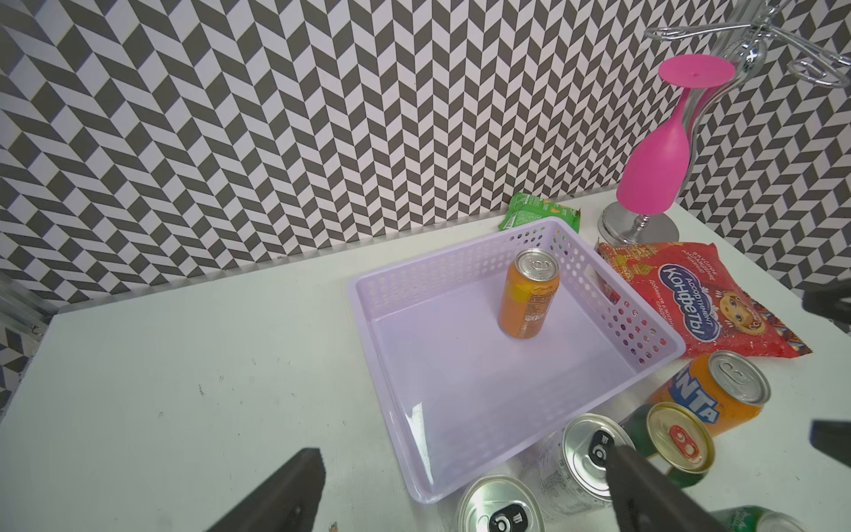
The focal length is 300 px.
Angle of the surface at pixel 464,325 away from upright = 89°
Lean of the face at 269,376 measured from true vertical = 90°
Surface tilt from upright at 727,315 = 81°
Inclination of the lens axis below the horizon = 46°
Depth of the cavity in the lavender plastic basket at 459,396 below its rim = 8.1 cm
